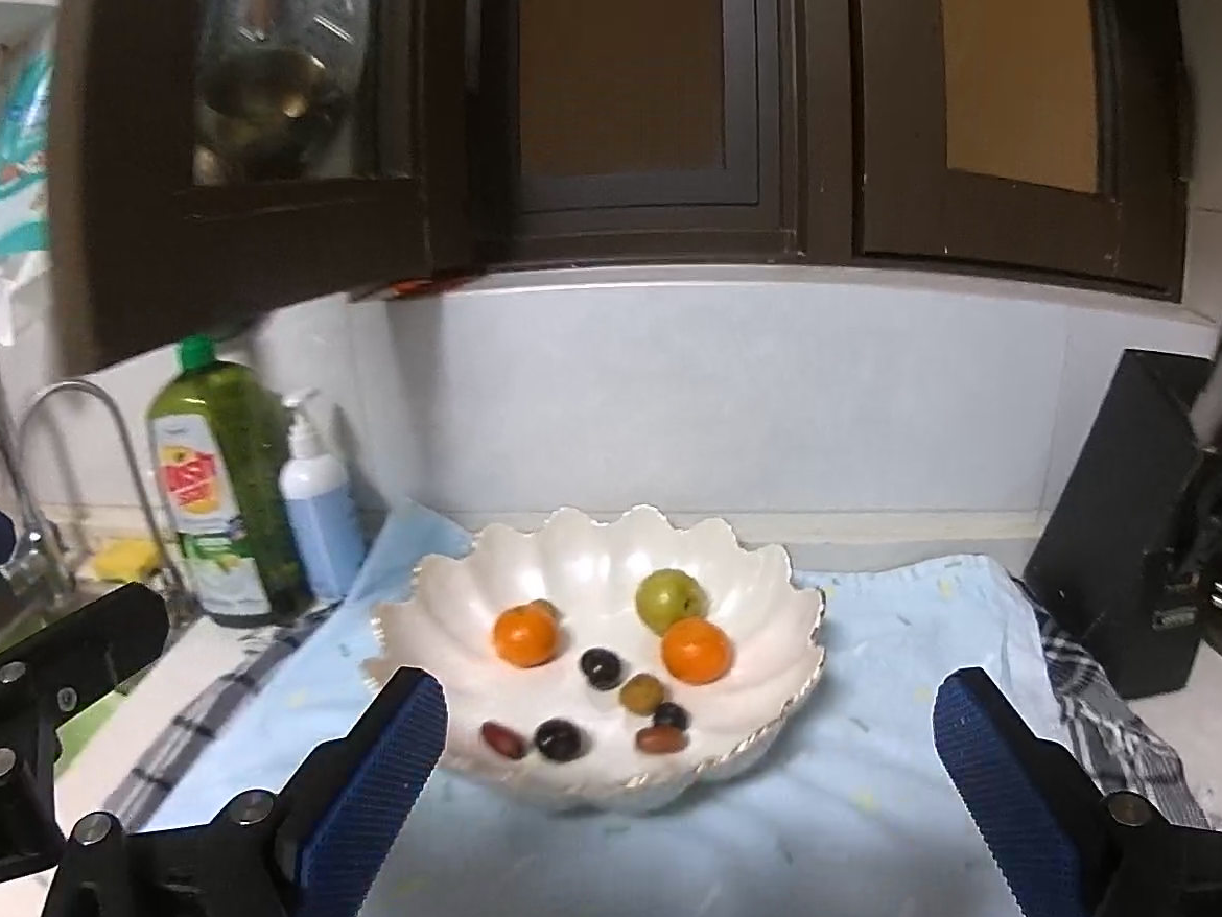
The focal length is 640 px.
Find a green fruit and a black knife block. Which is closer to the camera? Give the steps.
Green fruit: at (668, 600), depth: about 44.6 cm
Black knife block: at (1152, 519), depth: about 32.9 cm
Depths: 32.9 < 44.6
Closer to the camera: black knife block
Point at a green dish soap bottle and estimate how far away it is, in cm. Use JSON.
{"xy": [219, 488], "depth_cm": 40.9}
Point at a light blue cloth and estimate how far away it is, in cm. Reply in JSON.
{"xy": [682, 916], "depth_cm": 25.9}
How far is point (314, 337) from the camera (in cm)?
47.5
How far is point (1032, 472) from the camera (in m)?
0.512
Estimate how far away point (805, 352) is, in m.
0.477
